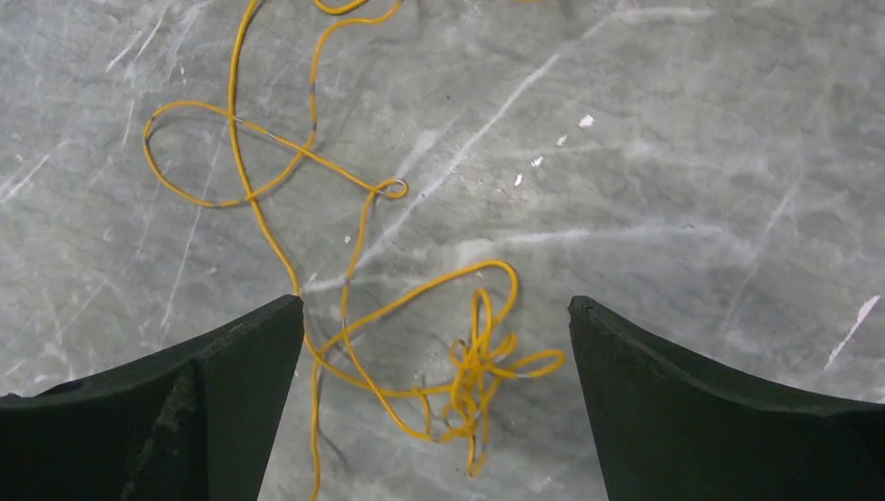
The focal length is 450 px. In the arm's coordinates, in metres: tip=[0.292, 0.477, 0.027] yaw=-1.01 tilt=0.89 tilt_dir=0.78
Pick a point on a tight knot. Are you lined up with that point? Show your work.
Tight knot: at (475, 371)
Where the gripper would land if lowered vertically: (445, 299)
Error right in the image ≈ 0.011 m
Error up in the image ≈ -0.026 m
Image right, in the arm's axes = (cos(yaw), sin(yaw)) = (cos(-1.01), sin(-1.01)) = (0.532, -0.847)
Image up, in the arm's axes = (-sin(yaw), cos(yaw)) = (0.847, 0.532)
Move = error right * image right + error up * image up = 0.011 * (0.532, -0.847) + (-0.026) * (0.847, 0.532) = (-0.016, -0.023) m
New position = tip + move = (0.292, 0.477) + (-0.016, -0.023) = (0.276, 0.454) m
Length of the move = sqrt((-0.016)^2 + (-0.023)^2) = 0.028 m
Lined up (within 0.02 m)? 0.028 >= 0.02, so no
